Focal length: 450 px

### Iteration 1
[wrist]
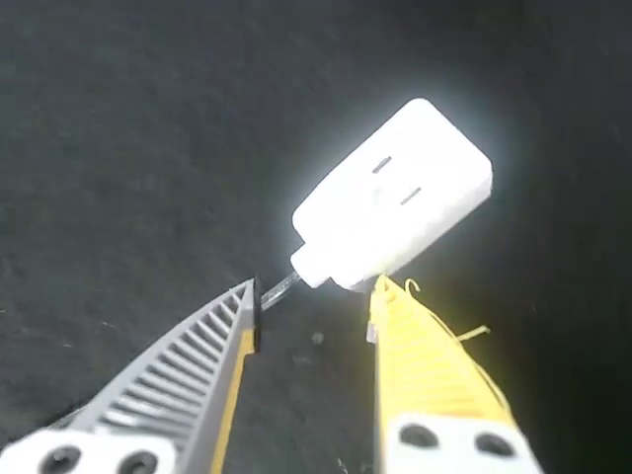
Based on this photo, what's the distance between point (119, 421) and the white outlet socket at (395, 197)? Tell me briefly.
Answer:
Close to 3.3 in.
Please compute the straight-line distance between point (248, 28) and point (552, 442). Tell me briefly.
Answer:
~6.5 in
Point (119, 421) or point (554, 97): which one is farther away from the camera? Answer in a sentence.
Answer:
That's point (554, 97).
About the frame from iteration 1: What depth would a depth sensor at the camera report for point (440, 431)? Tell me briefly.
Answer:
Estimated at 2.9 in.

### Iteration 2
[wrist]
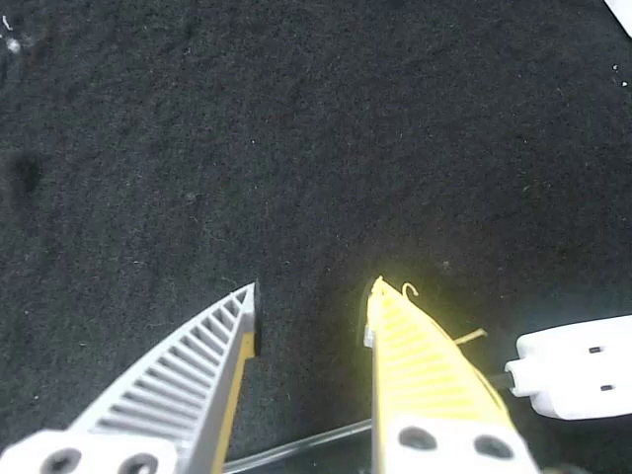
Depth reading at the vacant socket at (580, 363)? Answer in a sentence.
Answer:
It's roughly 5.7 in from the lens.
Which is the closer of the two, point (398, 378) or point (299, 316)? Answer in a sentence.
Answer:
Point (398, 378) is nearer.
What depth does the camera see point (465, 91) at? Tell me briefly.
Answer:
Maybe 7.7 in.

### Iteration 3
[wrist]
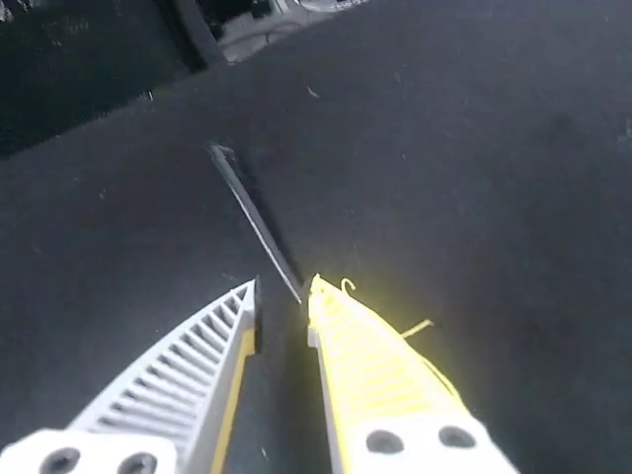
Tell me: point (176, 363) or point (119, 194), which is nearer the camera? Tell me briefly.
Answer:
Point (176, 363), I think.
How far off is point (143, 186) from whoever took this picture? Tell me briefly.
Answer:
6.8 in from the camera.
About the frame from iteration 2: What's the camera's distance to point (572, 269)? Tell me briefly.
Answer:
6.7 in.
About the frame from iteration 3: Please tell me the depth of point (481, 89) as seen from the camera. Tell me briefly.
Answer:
6.1 in or so.
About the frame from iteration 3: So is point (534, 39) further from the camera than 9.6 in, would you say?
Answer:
no
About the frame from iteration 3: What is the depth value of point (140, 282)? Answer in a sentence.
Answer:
The camera is 5.8 in from point (140, 282).
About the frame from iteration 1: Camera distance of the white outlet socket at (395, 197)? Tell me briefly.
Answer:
Roughly 4.9 in from the viewpoint.
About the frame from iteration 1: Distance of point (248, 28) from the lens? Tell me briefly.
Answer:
Somewhere near 5.9 in.
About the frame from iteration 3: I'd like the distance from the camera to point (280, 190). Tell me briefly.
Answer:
About 6.1 in from the camera.
